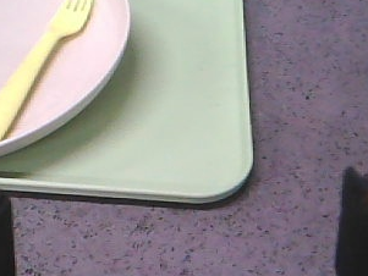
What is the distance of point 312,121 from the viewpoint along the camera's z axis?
15.87 inches

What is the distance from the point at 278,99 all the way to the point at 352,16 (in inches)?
5.17

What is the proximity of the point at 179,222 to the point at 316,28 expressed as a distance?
0.223 meters

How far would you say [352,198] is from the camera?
0.109m

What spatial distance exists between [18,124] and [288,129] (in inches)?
6.84

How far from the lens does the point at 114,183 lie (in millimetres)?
353

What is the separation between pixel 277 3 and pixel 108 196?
253mm

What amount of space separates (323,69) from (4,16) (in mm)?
252

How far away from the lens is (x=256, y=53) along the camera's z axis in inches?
17.91

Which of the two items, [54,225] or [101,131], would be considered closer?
[54,225]

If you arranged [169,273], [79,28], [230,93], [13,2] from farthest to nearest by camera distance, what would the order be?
[13,2] > [79,28] > [230,93] > [169,273]

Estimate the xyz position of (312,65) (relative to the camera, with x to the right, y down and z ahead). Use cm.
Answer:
(9.5, -5.4, 44.7)

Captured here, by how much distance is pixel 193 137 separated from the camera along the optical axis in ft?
1.262

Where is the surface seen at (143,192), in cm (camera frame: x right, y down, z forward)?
(-2.2, 3.0, 33.8)

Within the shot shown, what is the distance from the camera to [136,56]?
441 mm

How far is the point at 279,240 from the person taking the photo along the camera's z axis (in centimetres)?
33.5

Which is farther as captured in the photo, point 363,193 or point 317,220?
point 317,220

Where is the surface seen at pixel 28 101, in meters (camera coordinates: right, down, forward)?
(-0.104, -0.024, 0.400)

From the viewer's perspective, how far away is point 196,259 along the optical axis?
325mm

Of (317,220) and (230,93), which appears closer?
(317,220)

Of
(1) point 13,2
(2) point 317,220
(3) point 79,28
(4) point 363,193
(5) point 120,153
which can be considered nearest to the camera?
(4) point 363,193

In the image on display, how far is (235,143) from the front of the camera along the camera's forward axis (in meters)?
0.381

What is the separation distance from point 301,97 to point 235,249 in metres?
0.137
